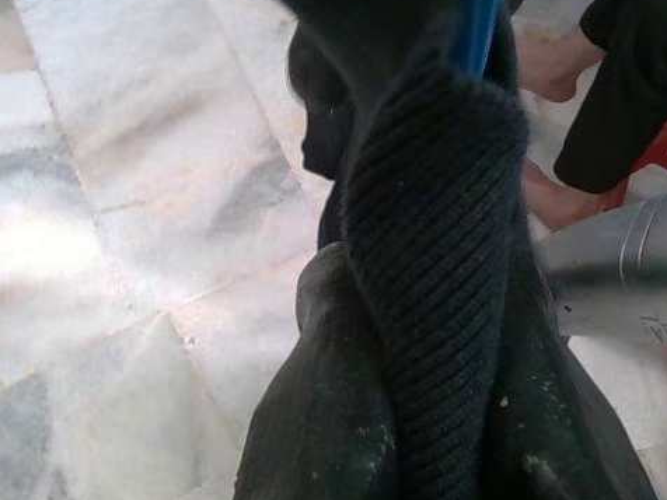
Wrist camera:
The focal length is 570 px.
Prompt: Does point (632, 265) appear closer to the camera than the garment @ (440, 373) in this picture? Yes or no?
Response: No.

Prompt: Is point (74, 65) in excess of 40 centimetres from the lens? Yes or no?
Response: Yes.

